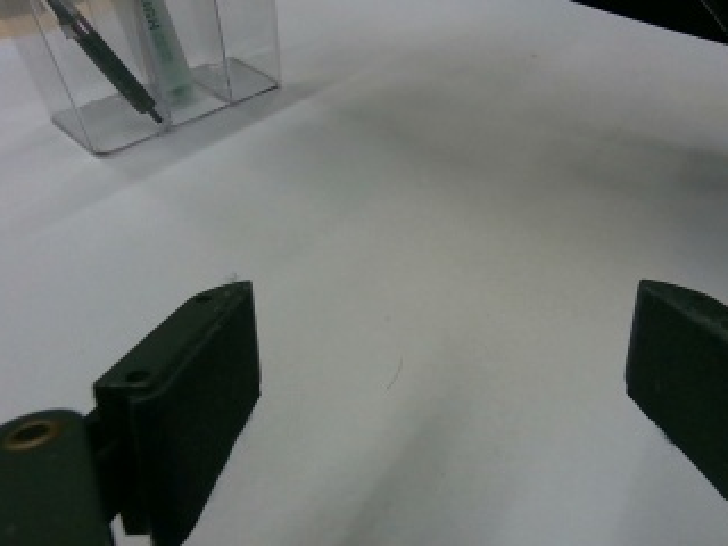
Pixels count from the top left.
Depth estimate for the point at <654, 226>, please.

The point at <654, 226> sits about 24.9 centimeters away.

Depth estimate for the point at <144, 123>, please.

The point at <144, 123> sits about 27.8 centimeters away.

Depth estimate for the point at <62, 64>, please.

The point at <62, 64> sits about 23.5 centimeters away.

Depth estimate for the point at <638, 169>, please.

The point at <638, 169> sits about 28.6 centimeters away.

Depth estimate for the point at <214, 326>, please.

The point at <214, 326> sits about 8.2 centimeters away.

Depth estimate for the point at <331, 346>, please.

The point at <331, 346> sits about 19.2 centimeters away.

